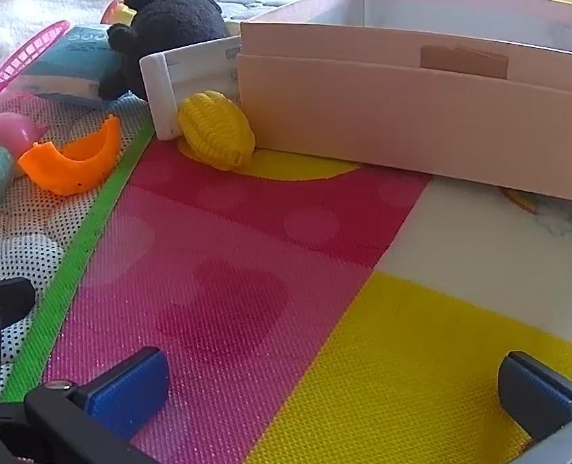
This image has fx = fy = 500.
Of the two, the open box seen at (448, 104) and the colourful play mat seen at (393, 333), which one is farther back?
open box
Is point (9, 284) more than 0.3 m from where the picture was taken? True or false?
false
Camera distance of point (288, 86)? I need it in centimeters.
23.2
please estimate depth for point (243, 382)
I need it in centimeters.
14.7
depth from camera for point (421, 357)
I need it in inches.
6.1
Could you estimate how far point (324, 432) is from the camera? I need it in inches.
5.3
